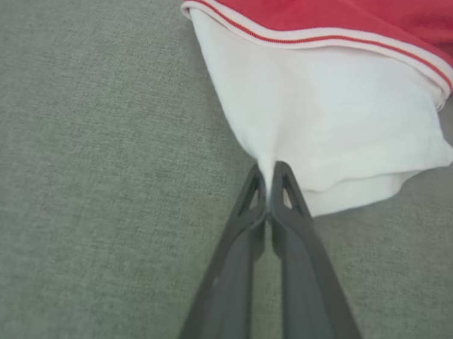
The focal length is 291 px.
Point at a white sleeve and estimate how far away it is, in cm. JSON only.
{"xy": [325, 121], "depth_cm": 15.1}
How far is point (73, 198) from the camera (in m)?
0.123
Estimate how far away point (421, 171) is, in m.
0.157
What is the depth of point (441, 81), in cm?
16.6
